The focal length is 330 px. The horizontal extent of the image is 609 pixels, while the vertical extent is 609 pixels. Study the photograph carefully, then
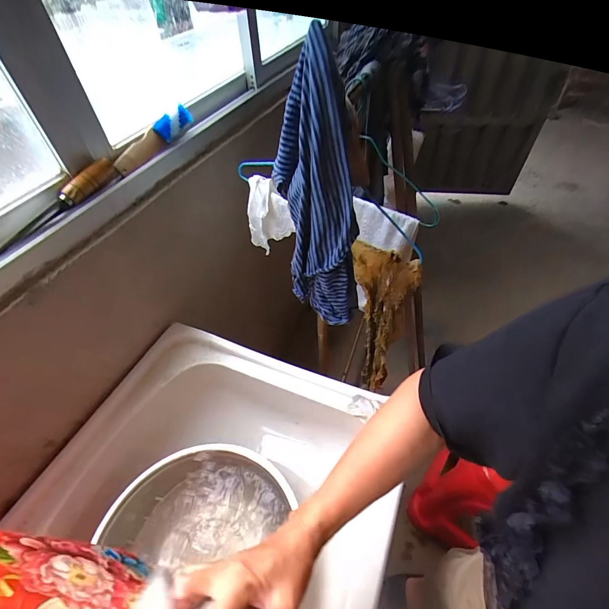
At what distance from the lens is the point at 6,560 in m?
0.31

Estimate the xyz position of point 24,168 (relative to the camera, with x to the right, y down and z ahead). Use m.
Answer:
(-0.426, -0.207, 0.505)

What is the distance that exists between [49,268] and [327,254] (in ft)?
1.42

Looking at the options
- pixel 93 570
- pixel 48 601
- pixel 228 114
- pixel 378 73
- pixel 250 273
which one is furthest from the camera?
pixel 250 273

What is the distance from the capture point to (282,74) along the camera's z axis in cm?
93.4

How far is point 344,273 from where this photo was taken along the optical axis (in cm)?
51.2

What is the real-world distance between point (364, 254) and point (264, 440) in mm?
537

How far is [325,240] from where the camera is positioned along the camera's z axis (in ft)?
1.57

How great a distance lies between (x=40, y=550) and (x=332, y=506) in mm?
308

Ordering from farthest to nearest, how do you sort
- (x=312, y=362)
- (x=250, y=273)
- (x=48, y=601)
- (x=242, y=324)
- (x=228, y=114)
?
(x=312, y=362), (x=242, y=324), (x=250, y=273), (x=228, y=114), (x=48, y=601)

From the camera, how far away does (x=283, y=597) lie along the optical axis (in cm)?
28.8

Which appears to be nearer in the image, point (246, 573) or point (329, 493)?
point (246, 573)

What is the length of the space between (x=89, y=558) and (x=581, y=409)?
505mm

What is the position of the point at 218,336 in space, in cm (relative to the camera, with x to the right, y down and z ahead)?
(-19.7, 7.4, 75.7)

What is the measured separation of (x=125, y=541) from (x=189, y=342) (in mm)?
395

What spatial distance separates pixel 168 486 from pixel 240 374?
261 millimetres

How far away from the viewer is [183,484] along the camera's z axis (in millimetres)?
685

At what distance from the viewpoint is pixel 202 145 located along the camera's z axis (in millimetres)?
800

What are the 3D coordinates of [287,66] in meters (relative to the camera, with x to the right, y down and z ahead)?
(-0.048, -0.662, 0.924)

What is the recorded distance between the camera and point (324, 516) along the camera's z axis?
338 mm

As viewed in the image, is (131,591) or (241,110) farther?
(241,110)

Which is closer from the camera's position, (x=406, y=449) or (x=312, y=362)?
(x=406, y=449)

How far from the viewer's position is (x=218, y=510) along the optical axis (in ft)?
2.28
